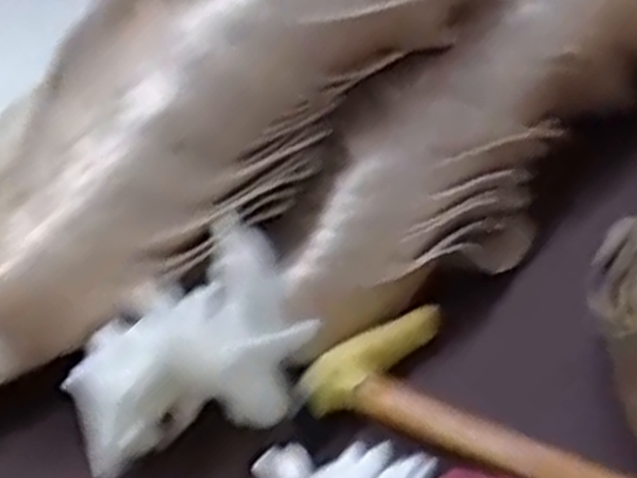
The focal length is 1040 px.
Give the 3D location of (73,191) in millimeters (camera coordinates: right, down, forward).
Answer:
(-133, -26, 575)

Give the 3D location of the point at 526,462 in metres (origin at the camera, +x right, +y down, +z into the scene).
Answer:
(0.107, 0.115, 0.530)

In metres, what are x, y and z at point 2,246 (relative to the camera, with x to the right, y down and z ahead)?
(-0.174, 0.004, 0.587)

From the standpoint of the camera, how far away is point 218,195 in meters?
0.596

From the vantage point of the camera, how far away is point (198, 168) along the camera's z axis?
0.583 meters

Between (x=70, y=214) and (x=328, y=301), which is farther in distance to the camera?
(x=328, y=301)

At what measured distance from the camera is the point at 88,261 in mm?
572

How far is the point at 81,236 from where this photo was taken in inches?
22.40

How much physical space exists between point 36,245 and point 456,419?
0.245 metres

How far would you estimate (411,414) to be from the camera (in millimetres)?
563

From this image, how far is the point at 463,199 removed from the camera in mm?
667

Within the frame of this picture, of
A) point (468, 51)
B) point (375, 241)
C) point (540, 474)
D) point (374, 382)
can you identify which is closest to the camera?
point (540, 474)

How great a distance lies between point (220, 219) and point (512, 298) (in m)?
0.381

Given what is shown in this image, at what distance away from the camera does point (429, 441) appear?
1.836 feet

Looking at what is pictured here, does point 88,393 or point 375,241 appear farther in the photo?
point 375,241

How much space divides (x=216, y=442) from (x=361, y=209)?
0.537 feet

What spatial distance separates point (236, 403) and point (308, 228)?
0.475ft

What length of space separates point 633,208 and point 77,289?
51.0cm

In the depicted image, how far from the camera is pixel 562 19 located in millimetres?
847

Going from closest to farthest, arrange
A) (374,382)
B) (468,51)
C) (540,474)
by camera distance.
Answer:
(540,474) → (374,382) → (468,51)

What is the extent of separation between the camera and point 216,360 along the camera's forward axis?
0.525 metres

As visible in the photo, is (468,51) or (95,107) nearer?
(95,107)

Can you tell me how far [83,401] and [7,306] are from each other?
0.076 m
